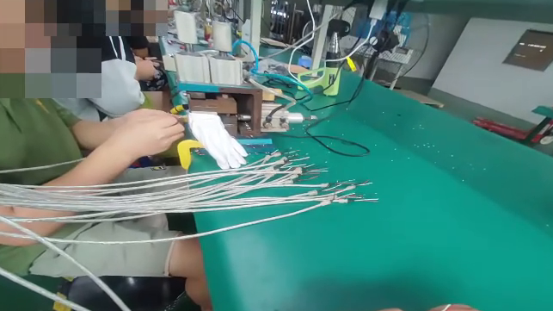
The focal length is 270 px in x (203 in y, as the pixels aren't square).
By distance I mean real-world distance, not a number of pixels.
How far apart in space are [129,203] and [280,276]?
0.229m

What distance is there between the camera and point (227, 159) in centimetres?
54.2

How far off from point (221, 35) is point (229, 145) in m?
0.234

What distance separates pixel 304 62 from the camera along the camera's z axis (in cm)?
183.0

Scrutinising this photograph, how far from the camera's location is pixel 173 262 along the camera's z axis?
587mm

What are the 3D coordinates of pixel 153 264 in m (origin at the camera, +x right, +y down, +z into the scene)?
(-0.261, 0.307, 0.578)

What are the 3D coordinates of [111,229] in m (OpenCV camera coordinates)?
(-0.353, 0.216, 0.623)

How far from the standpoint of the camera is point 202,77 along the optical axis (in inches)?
21.86

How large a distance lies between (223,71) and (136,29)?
115.4 cm

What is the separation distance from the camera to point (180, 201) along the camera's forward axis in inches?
16.08

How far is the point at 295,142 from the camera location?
68.3cm

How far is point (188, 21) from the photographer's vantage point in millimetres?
521

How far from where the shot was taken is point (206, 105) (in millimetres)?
573

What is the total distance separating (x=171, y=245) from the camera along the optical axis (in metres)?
0.596

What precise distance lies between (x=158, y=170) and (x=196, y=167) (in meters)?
0.398

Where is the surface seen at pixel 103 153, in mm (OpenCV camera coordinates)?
(-285, 3, 527)
